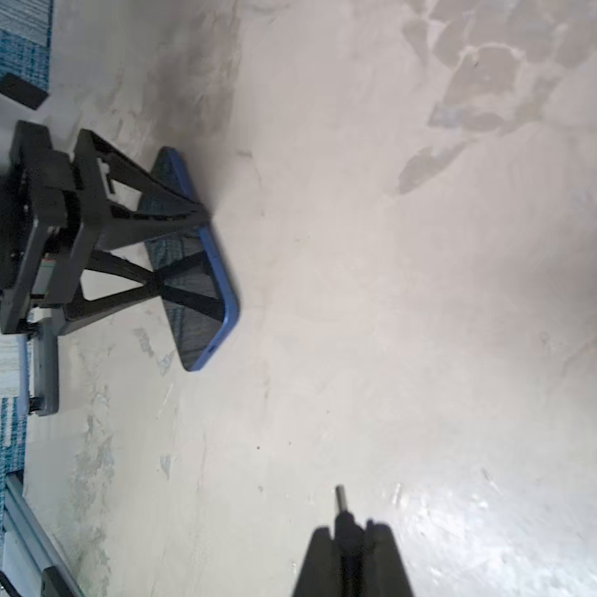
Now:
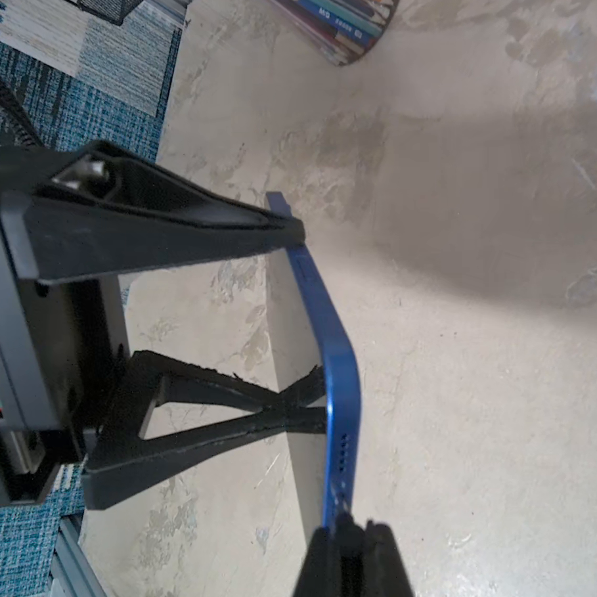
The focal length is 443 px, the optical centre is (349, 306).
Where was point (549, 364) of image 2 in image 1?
[385, 255]
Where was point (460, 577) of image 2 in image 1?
[319, 474]
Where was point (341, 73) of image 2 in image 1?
out of view
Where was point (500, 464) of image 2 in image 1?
[348, 361]
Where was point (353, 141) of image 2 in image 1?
[214, 44]
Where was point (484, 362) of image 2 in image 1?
[332, 262]
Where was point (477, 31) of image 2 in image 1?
out of view
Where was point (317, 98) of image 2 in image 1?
[181, 0]
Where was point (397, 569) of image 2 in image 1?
on the gripper
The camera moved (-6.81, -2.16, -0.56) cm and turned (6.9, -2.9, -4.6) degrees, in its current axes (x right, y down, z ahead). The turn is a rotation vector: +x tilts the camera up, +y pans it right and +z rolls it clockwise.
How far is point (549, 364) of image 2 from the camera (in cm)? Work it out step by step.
In image 1: (385, 255)
Lens distortion: small
With the camera's turn undone = (385, 255) rotated by (-6.9, 2.9, 4.6) degrees = (409, 312)
Disparity in x = 409 - 549 = -140 px
Pixels from centre = 409 - 349 = 60 px
Depth = (focal length × move right - pixels from centre × move ahead) / disparity = (443 × (-6.81) - 60 × (-0.56)) / (-140) = (-3016.83 - (-33.6)) / (-140) = -2983.23 / (-140) = 21.3 cm
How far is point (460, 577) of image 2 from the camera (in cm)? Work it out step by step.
In image 1: (319, 474)
Lens distortion: small, but non-square pixels can throw off triangulation
Depth by eye ≈ 22.6 cm
